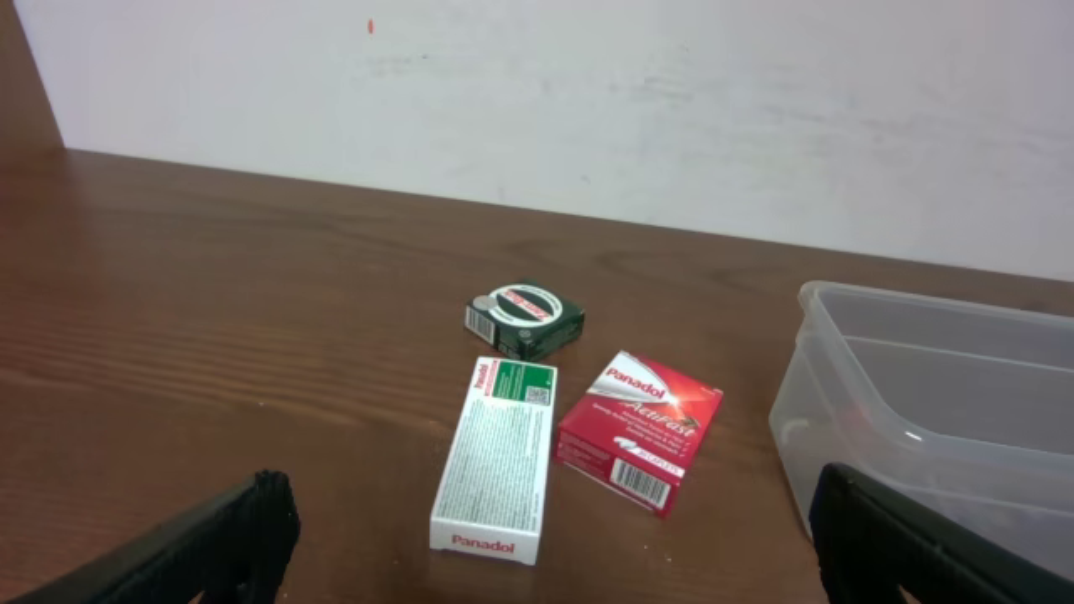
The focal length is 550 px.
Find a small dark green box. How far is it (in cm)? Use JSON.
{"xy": [524, 319], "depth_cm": 38.2}
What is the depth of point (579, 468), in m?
0.302
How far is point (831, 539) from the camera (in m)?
0.089
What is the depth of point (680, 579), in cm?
25.8
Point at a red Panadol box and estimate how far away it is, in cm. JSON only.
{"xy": [635, 425], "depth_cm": 30.1}
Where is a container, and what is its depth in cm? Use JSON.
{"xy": [927, 396], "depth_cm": 35.3}
